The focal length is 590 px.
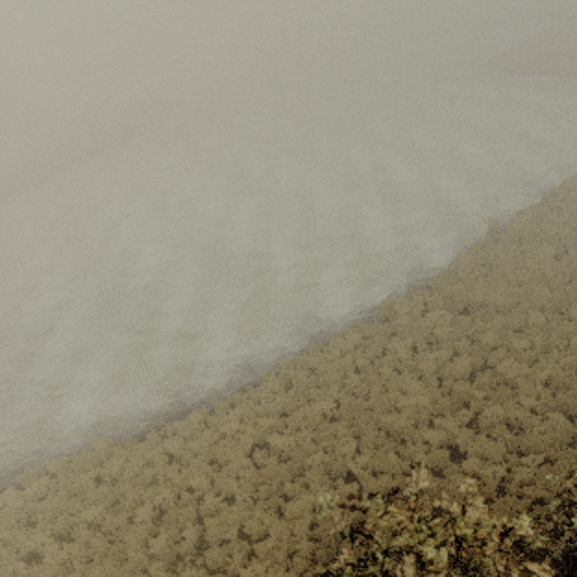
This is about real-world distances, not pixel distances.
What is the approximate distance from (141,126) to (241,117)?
1005cm

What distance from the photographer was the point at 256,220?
33052mm

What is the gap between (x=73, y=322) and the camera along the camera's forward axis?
25.8 m

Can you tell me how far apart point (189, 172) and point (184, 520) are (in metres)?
32.8

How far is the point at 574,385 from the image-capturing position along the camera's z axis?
51.2 feet

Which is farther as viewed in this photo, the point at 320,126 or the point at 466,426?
the point at 320,126

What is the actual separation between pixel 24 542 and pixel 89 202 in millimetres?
29798

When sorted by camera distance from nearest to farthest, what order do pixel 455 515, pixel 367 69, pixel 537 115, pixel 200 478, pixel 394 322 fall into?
pixel 455 515 → pixel 200 478 → pixel 394 322 → pixel 537 115 → pixel 367 69

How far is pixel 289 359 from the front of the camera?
65.5 feet

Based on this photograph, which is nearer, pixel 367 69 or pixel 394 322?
pixel 394 322

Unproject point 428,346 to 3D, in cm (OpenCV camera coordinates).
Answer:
(454, 192, 1880)

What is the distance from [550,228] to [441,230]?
16.5 ft

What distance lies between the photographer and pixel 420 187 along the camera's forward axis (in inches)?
1299

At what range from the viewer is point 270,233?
102ft

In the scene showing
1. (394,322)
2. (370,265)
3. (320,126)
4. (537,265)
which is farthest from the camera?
(320,126)

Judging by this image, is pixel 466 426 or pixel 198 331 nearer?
pixel 466 426

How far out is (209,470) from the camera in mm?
15466

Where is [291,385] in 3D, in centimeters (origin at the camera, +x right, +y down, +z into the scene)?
(12, 313, 1857)
